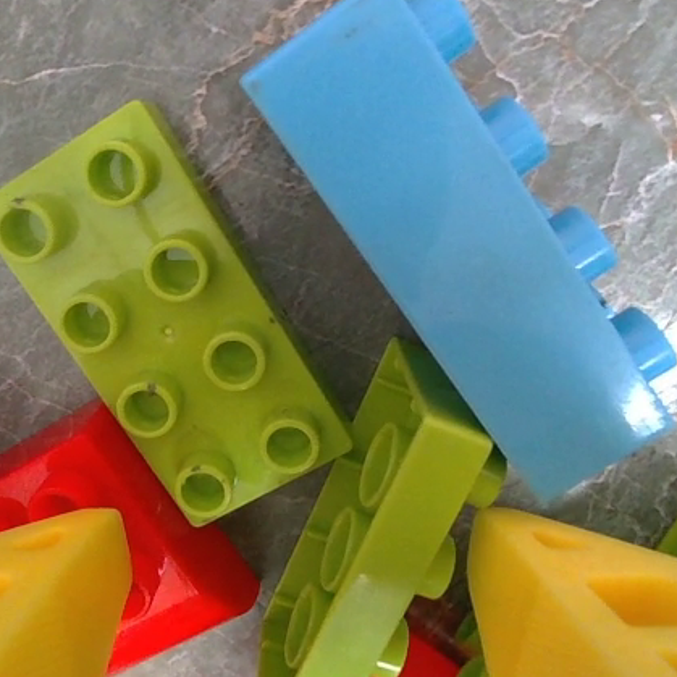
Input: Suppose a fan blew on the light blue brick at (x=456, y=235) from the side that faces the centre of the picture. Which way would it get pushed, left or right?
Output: Right
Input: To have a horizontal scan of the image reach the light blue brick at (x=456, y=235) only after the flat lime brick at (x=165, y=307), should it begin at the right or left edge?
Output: Left
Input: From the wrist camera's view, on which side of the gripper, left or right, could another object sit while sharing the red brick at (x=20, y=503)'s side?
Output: Left
